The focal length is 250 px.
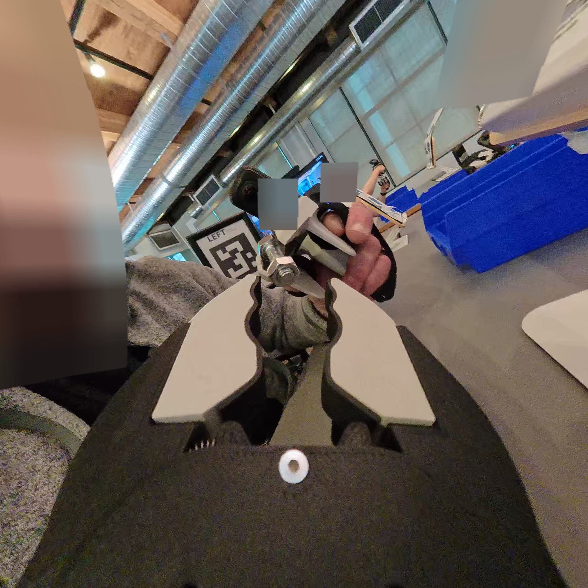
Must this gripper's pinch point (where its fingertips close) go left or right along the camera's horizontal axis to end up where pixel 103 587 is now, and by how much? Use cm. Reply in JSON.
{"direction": "left", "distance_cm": 2.9}

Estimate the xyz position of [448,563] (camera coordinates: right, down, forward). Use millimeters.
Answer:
(25, 43, 39)

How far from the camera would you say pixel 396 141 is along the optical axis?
4.423 metres

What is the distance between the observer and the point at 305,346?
0.490 m

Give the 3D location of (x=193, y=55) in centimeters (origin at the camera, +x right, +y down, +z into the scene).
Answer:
(-90.9, -215.8, 223.0)

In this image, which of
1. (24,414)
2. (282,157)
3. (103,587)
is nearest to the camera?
(103,587)

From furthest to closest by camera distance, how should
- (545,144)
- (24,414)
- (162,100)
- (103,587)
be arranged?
(162,100) > (545,144) > (24,414) > (103,587)

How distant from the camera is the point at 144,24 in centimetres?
213.2

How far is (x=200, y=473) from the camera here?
49mm

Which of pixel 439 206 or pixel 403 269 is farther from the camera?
pixel 403 269

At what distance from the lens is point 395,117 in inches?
169.55

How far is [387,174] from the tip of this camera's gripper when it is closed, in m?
5.303

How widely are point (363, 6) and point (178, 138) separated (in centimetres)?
304.0

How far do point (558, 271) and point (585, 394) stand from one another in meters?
0.169

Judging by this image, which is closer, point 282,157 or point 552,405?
point 552,405

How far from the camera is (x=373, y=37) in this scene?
11.099 ft

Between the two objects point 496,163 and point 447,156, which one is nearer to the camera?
point 496,163

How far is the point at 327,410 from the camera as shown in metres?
0.078

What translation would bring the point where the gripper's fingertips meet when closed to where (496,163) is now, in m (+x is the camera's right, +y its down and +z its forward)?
(0.366, -0.229, 0.302)

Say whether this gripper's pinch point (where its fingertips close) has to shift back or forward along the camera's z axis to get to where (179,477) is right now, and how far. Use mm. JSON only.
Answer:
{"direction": "back", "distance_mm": 97}

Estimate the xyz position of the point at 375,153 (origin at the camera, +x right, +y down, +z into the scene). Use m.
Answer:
(1.509, -2.611, 4.577)

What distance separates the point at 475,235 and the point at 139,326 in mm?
465

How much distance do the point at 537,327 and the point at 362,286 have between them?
0.153 m

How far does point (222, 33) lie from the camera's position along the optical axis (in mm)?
2189

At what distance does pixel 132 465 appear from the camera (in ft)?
0.175

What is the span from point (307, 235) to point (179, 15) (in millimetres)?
3607

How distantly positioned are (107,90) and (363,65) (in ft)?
12.771
